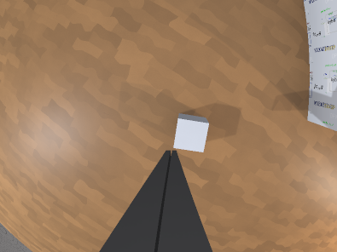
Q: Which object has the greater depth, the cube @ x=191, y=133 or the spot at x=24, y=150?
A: spot at x=24, y=150
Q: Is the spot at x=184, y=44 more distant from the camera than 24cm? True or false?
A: false
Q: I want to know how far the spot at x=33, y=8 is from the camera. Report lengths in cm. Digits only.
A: 15.5
